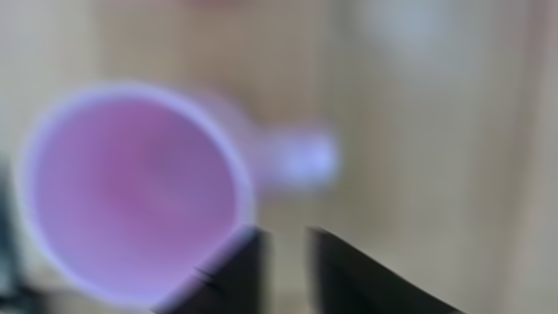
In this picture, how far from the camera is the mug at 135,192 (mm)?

Around 249 mm

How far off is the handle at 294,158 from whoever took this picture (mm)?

Around 247 mm

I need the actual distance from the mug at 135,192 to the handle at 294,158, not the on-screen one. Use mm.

Around 105 mm

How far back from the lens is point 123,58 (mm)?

Around 238 mm

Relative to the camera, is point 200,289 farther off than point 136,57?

No

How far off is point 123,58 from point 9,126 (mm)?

Around 91 mm

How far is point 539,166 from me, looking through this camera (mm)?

Around 276 mm

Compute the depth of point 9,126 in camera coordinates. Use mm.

Around 247 mm

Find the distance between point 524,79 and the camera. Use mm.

Around 265 mm

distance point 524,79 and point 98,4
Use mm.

Around 271 mm

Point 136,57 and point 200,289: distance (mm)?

Around 204 mm

